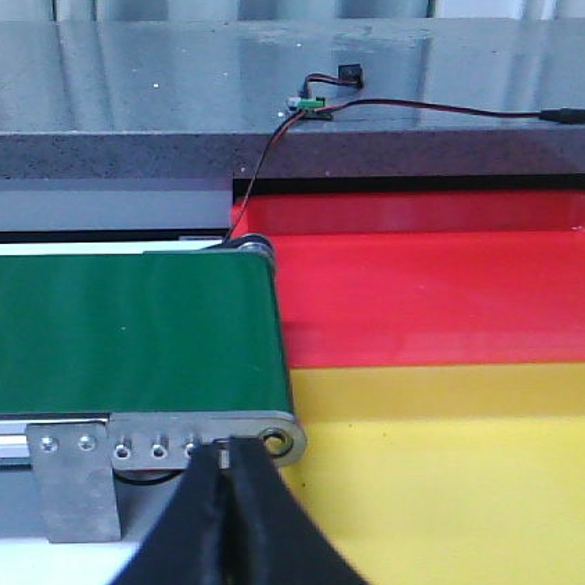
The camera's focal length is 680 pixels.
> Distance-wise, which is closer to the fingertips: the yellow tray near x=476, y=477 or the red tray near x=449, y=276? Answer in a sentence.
Weighing the yellow tray near x=476, y=477 against the red tray near x=449, y=276, the one closer to the hand is the yellow tray.
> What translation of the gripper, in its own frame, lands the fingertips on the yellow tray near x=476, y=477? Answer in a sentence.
The fingertips will meet the yellow tray near x=476, y=477 after a gripper-frame move of 12.2 cm right, 12.7 cm down and 19.3 cm forward.
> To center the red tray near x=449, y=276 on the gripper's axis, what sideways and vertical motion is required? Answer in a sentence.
Aligning the claw with the red tray near x=449, y=276 in the gripper frame takes 16.9 cm right and 9.0 cm down.
